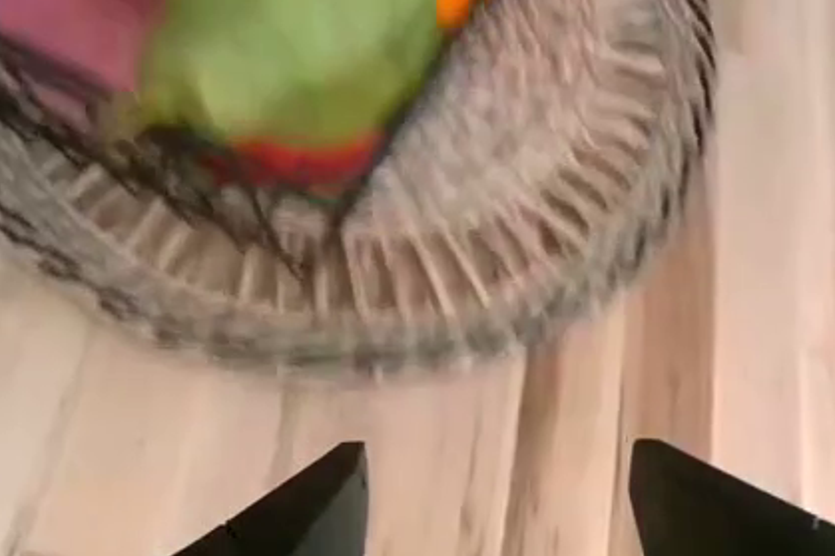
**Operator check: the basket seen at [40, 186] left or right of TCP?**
left

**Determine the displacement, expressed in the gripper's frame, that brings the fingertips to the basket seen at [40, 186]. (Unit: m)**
left: 0.18, up: 0.03, forward: 0.18

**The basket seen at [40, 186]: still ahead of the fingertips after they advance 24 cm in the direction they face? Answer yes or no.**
no

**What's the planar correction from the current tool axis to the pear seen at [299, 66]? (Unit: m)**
left: 0.05, up: 0.07

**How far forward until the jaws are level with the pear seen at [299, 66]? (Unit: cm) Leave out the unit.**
7

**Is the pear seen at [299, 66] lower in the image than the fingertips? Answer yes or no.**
no

